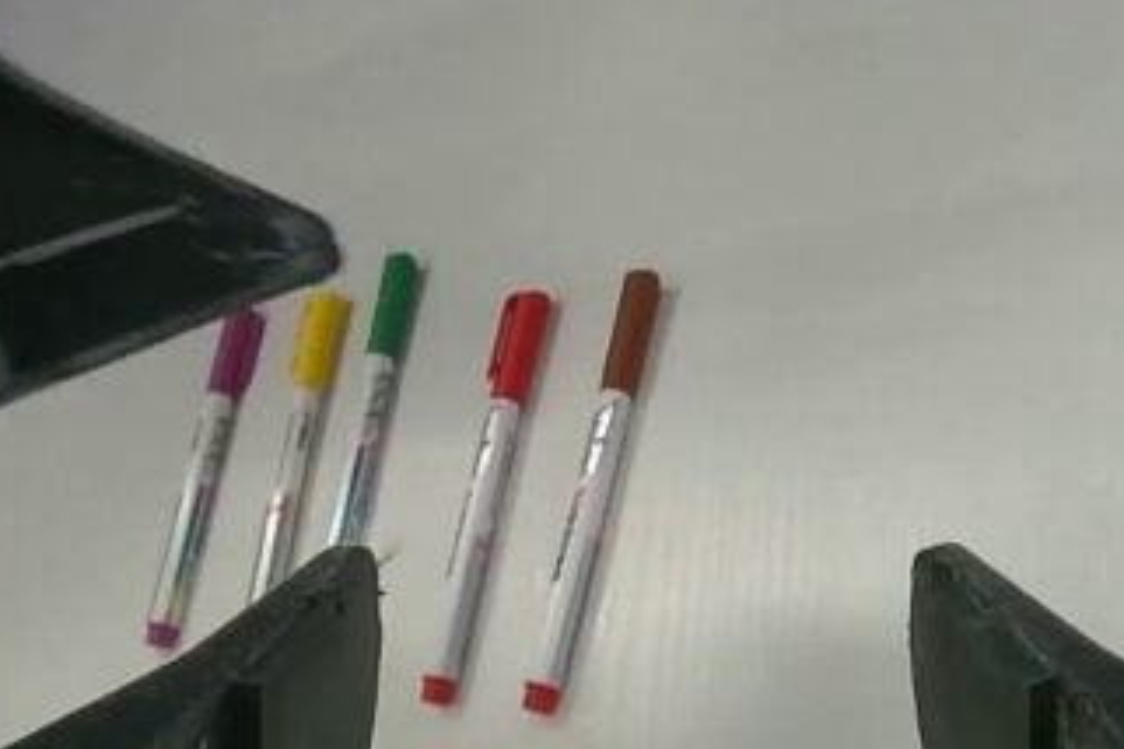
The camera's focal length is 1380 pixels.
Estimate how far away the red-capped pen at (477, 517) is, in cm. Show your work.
Real size ≈ 13.7 cm
Opposite edges: (433, 700), (533, 292)
Size in the image = √((533 − 433)² + (700 − 292)²) = 420 px
Distance from the camera = focal length × real size / size in the image = 1380 × 13.7 / 420 = 45.0 cm
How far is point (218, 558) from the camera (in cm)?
50.1
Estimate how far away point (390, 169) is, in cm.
54.4
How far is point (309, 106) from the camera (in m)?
0.592
